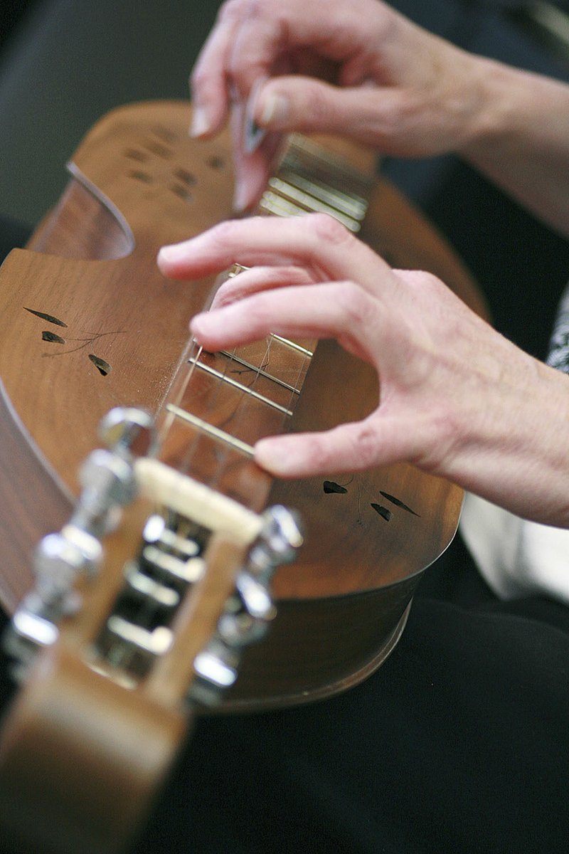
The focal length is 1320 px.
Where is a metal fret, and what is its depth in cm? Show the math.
Location: (240, 386)
Endpoints: (188, 359), (291, 414)
Apparent size = √((291 − 188)² + (414 − 359)²) = 117 px
Real size ≈ 4.0 cm
Distance = focal length × real size ÷ apparent size = 1320 × 4.0 ÷ 117 = 45.1 cm
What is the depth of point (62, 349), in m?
0.447
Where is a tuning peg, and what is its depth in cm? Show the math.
Location: (128, 431)
Endpoints: (101, 421), (155, 440)
Apparent size = √((155 − 101)² + (440 − 421)²) = 57 px
Real size ≈ 1.6 cm
Distance = focal length × real size ÷ apparent size = 1320 × 1.6 ÷ 57 = 37.1 cm
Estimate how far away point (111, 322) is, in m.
0.475
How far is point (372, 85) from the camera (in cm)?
64.5
